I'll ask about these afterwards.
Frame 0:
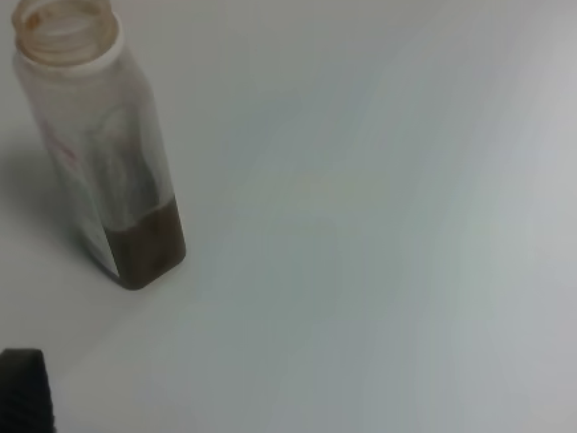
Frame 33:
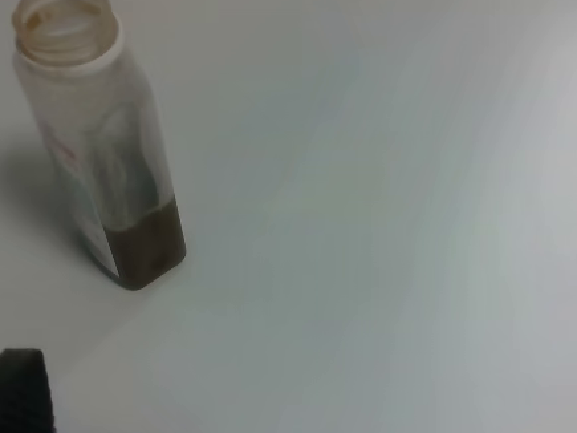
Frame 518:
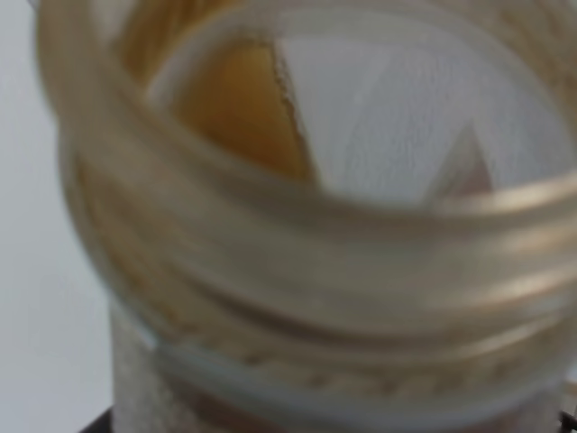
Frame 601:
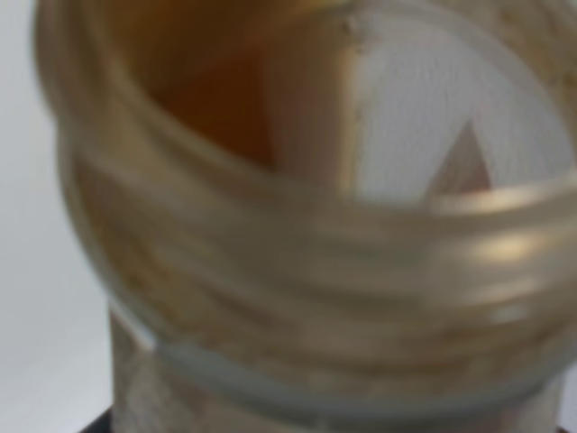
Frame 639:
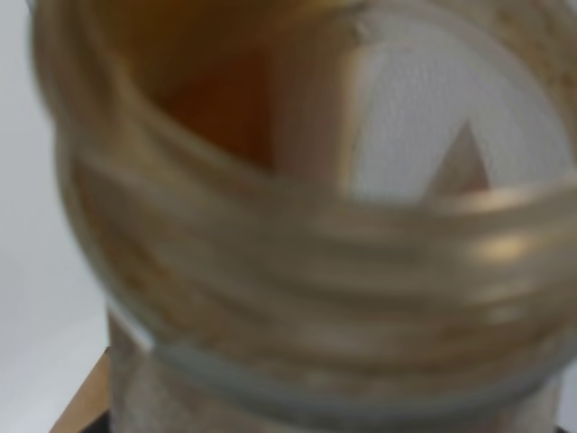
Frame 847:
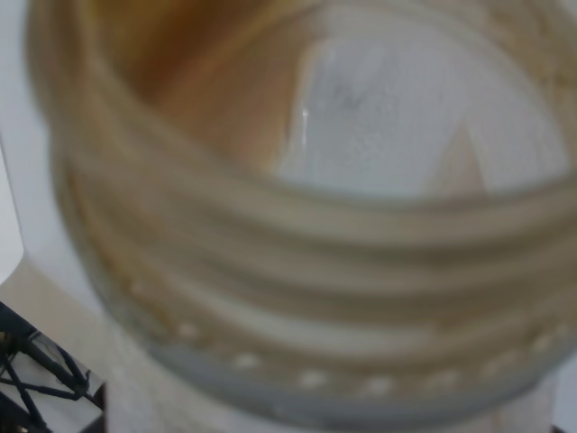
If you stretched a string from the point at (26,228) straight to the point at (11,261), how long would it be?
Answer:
31 mm
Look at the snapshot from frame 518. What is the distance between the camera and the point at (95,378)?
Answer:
310 mm
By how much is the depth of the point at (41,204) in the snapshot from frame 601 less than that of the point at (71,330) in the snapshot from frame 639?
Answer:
107 mm
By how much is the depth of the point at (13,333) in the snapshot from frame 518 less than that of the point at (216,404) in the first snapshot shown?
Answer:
128 mm
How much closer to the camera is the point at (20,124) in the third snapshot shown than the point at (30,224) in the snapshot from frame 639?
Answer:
60 mm
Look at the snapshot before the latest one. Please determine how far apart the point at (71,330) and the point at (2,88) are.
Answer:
196 mm
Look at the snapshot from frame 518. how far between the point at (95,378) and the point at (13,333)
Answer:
76 mm
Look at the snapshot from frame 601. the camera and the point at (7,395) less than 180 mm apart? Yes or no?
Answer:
no
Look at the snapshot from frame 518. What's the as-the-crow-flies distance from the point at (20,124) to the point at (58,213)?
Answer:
47 mm
